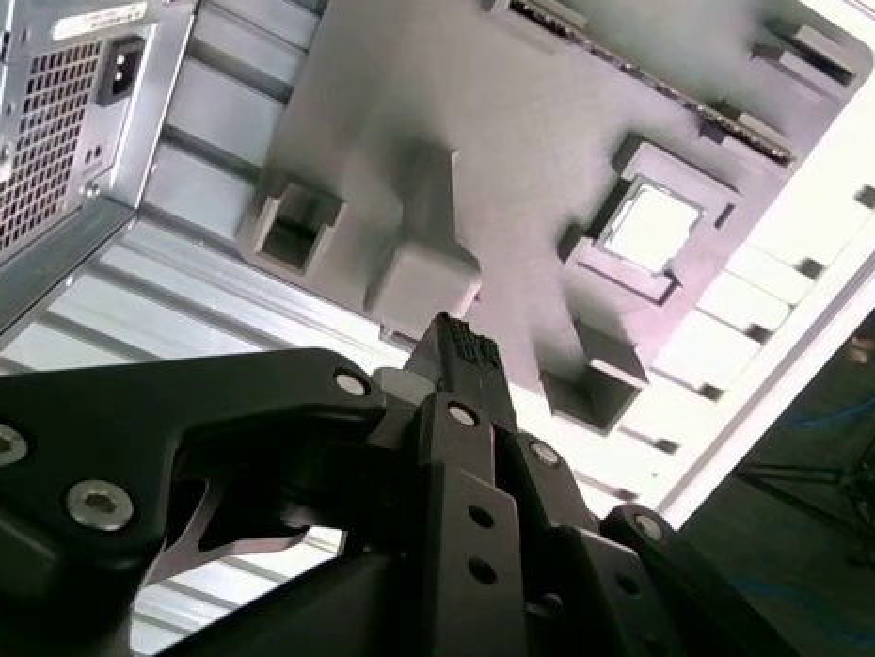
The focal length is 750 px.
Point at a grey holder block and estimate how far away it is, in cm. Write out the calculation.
Position in the image: (428, 277)
Opposite edges: (398, 233), (476, 261)
Apparent size = √((476 - 398)² + (261 - 233)²) = 83 px
Real size ≈ 2.5 cm
Distance from the camera = focal length · real size / apparent size = 750 · 2.5 / 83 = 22.6 cm
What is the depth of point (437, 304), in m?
0.23
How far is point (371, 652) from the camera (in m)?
0.08
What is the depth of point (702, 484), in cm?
44.1
